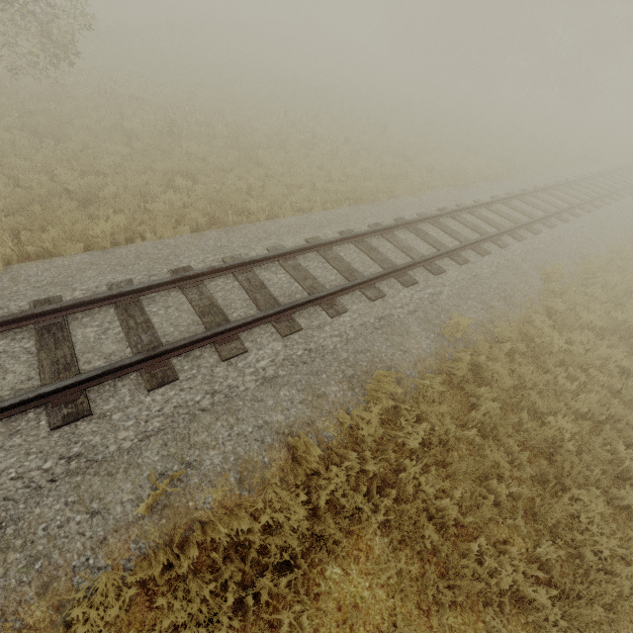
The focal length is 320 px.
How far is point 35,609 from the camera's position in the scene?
2986 millimetres

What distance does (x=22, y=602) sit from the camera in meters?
2.96

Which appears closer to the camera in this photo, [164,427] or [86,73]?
[164,427]

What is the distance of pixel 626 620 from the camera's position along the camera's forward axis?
13.1 feet

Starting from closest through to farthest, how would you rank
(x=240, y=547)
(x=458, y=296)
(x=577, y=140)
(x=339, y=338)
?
(x=240, y=547) → (x=339, y=338) → (x=458, y=296) → (x=577, y=140)

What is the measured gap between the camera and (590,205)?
45.2 feet

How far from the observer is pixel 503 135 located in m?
23.3

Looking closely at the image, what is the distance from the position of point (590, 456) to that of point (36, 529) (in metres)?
7.81

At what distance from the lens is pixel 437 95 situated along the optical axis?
32562 millimetres

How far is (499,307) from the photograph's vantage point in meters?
7.57

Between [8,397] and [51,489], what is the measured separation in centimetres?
140

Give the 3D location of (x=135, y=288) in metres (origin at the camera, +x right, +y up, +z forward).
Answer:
(-3.10, 0.48, 5.43)

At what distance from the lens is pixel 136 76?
1691cm

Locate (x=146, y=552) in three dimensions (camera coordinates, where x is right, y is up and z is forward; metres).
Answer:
(-1.86, -2.58, 3.46)

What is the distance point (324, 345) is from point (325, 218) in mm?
4941

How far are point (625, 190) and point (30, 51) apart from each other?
26786 millimetres

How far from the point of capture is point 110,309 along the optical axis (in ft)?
17.4

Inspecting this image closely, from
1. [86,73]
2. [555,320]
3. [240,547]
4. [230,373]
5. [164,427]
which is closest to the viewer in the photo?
[240,547]

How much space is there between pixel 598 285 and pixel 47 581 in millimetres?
13172

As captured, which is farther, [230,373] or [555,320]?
[555,320]

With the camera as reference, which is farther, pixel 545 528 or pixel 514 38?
pixel 514 38
